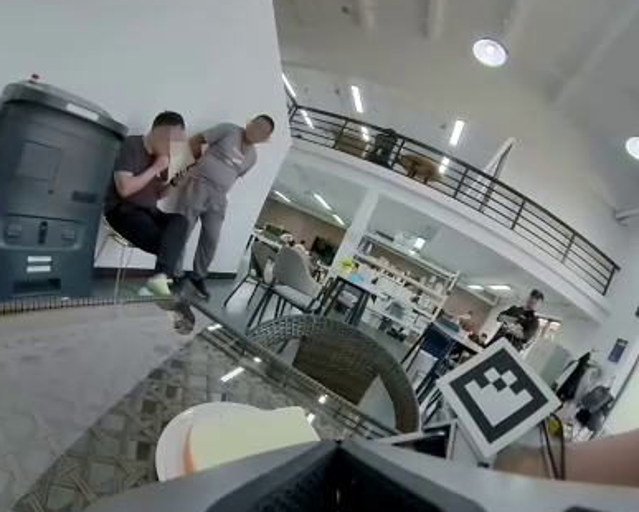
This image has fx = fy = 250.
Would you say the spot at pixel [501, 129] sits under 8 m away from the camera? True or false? True.
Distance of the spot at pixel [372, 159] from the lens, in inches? Roughly 199.9 in.
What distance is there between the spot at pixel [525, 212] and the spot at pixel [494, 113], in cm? That's roughly 215.7 cm.
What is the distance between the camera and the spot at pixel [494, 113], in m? It's roughly 4.429 m from the lens.
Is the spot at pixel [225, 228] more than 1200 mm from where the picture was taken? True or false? True.
